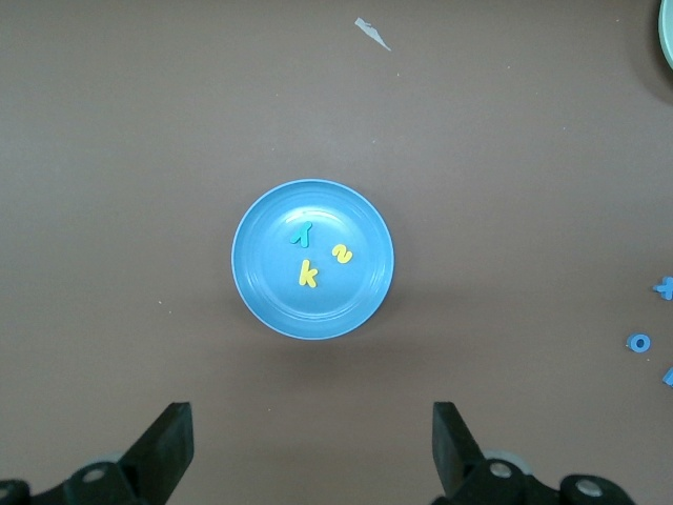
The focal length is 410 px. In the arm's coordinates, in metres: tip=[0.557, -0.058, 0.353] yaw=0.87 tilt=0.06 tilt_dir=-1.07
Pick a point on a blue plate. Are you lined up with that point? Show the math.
Blue plate: pixel (313, 258)
Going straight down, the gripper lands at: (337, 267)
Gap right in the picture ~ -0.030 m
Gap up in the picture ~ 0.012 m
Picture right, in the arm's axes = (cos(yaw), sin(yaw)) = (cos(0.87), sin(0.87)) = (0.645, 0.764)
Picture up, in the arm's axes = (-sin(yaw), cos(yaw)) = (-0.764, 0.645)
Move = gap right * picture right + gap up * picture up = -0.030 * (0.645, 0.764) + 0.012 * (-0.764, 0.645) = (-0.029, -0.015) m
Target = tip + move = (0.557, -0.058) + (-0.029, -0.015) = (0.528, -0.073) m
Distance to move = sqrt((-0.029)**2 + (-0.015)**2) = 0.033 m
Lined up (within 0.02 m)? 0.033 >= 0.02, so no
